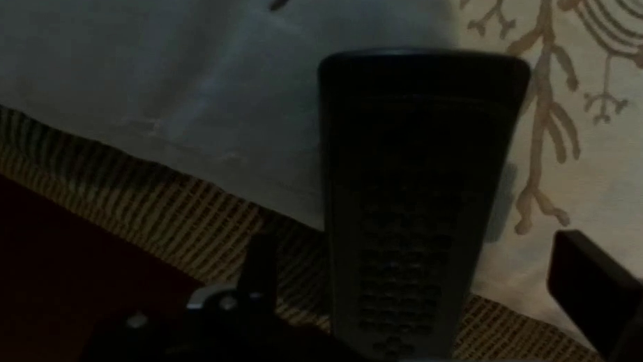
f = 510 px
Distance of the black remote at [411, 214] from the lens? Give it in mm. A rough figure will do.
152 mm

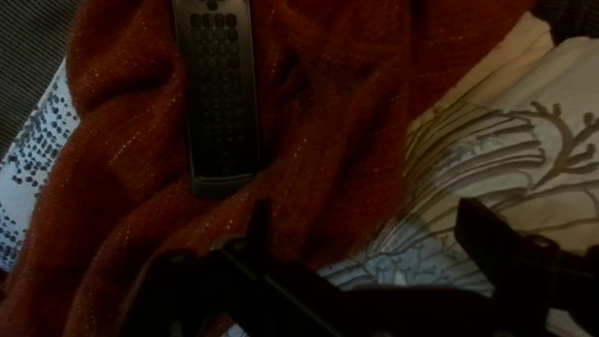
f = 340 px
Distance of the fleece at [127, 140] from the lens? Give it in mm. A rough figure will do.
220 mm

